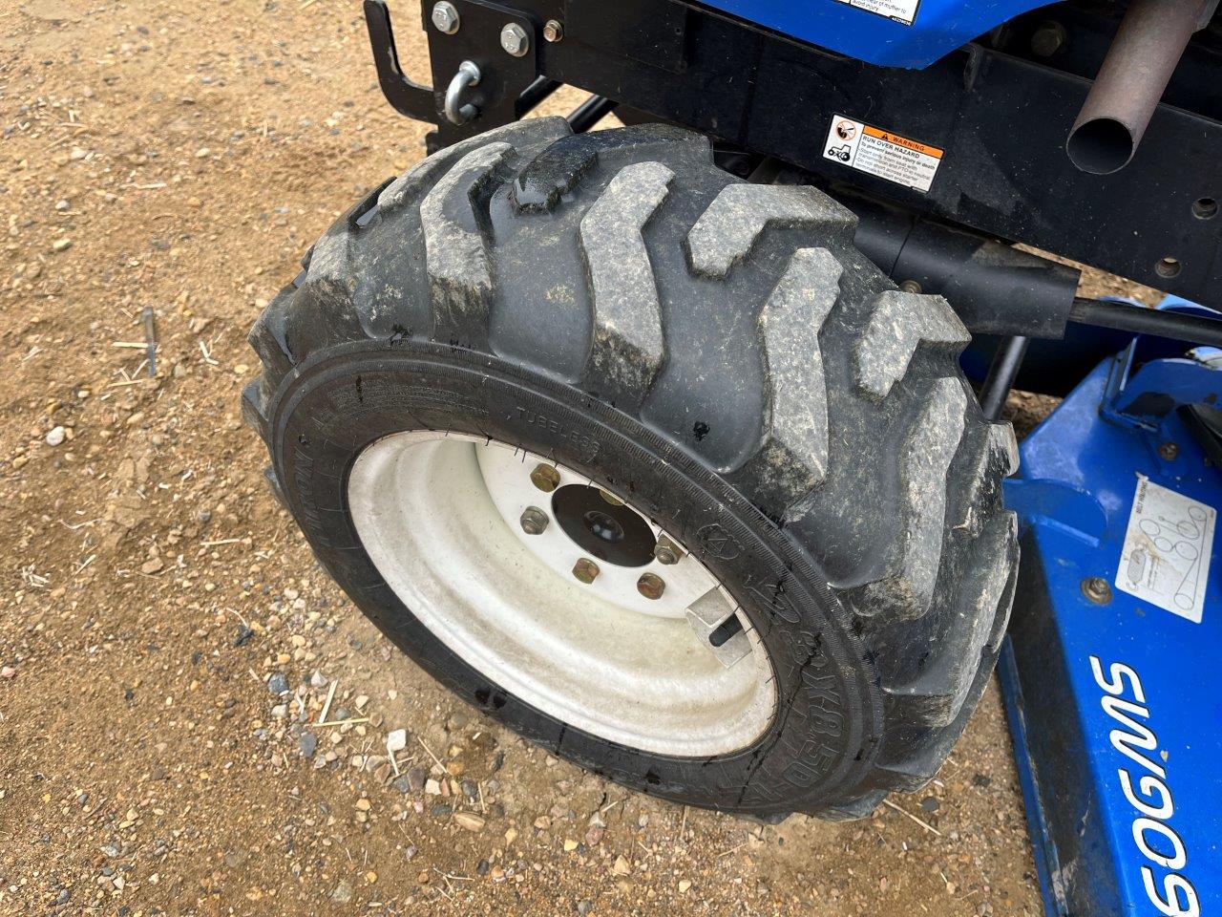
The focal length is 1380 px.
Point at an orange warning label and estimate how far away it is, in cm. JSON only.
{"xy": [882, 153], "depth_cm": 87.3}
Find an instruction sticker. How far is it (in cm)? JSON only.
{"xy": [1168, 550], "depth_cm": 118.0}
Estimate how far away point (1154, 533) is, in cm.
119.1
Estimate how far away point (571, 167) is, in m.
0.859
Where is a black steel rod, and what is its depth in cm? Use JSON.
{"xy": [1002, 375], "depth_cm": 110.2}
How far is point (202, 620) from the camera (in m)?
1.222
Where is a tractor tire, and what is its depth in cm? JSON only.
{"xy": [684, 461], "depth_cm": 81.7}
